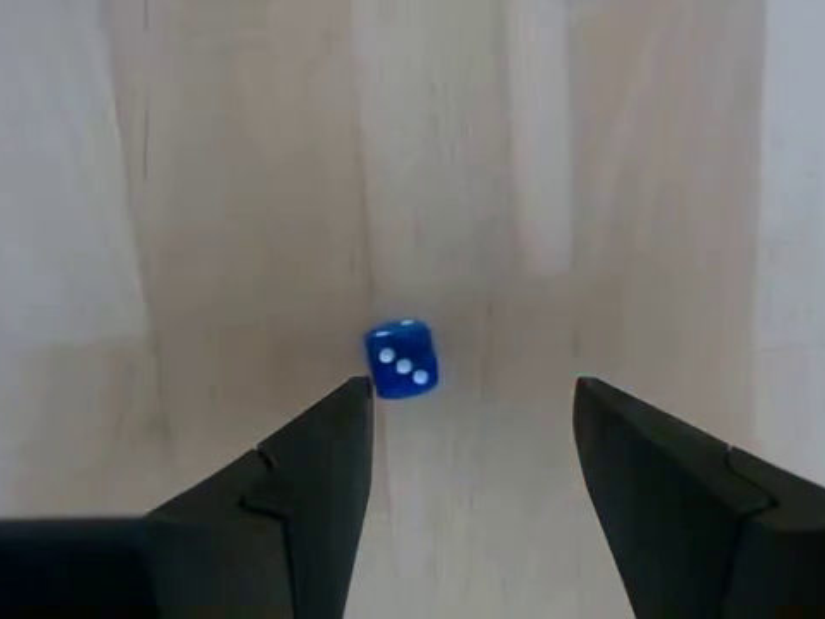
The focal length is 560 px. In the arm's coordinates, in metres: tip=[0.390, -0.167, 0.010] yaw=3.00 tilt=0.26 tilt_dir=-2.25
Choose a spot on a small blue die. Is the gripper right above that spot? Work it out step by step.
Small blue die: pixel (399, 360)
Spot straight below the gripper: (462, 376)
Offset right in the image ≈ -0.015 m
Offset up in the image ≈ 0.006 m
Image right, in the arm's axes = (cos(yaw), sin(yaw)) = (cos(3.00), sin(3.00)) = (-0.990, 0.141)
Image up, in the arm's axes = (-sin(yaw), cos(yaw)) = (-0.141, -0.990)
Move = offset right * image right + offset up * image up = -0.015 * (-0.990, 0.141) + 0.006 * (-0.141, -0.990) = (0.014, -0.008) m
Goal = tip + move = (0.390, -0.167) + (0.014, -0.008) = (0.404, -0.175) m
Length of the move = sqrt(0.014^2 + (-0.008)^2) = 0.016 m
Lined up (within 0.02 m)? 0.016 < 0.02, so yes
